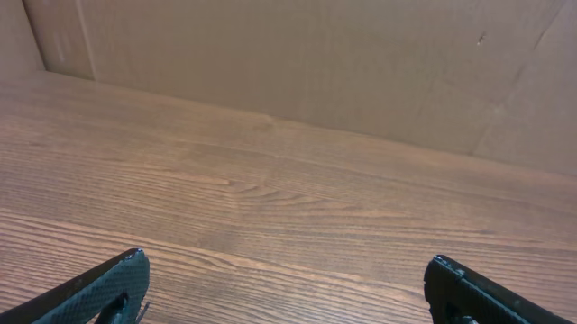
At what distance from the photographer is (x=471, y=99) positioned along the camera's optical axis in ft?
1.84

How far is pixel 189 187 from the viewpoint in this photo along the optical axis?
375mm

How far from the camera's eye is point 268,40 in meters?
0.53

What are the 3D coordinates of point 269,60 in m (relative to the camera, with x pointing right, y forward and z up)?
(-0.039, 0.550, 0.192)

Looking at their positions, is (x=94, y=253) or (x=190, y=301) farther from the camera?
(x=94, y=253)

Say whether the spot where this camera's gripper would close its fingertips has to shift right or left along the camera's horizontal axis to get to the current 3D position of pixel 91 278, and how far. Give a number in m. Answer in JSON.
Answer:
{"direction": "left", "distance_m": 0.047}

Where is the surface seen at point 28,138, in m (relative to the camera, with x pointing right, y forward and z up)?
(-0.366, 0.406, 0.035)

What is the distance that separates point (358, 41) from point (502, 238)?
38.2 cm

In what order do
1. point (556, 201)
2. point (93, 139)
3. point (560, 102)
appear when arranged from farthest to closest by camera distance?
point (560, 102) → point (556, 201) → point (93, 139)

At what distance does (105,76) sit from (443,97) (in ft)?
2.23

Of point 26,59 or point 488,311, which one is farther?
point 26,59

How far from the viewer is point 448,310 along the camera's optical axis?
0.08 meters

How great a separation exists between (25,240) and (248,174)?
0.25m

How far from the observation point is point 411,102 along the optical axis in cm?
57.1

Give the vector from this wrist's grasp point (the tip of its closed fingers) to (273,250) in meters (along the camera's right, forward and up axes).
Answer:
(-0.016, 0.216, -0.060)

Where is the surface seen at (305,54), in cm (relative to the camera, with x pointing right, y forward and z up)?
(2.9, 53.8, 20.0)

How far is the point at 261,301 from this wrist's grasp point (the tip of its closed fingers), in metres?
0.19

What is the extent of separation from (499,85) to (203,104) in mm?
575

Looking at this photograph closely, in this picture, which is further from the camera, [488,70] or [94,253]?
[488,70]

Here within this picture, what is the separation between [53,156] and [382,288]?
435 mm

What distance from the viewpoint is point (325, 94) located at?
0.58 metres

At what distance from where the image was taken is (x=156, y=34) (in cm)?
54.5

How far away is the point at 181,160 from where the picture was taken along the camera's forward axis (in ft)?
1.39

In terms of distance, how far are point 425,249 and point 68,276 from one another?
1.209 feet

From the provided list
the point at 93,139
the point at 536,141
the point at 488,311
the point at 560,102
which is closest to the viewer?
the point at 488,311

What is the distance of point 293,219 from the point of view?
0.36 metres

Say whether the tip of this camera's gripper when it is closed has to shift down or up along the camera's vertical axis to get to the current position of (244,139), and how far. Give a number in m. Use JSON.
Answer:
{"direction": "up", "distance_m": 0.075}
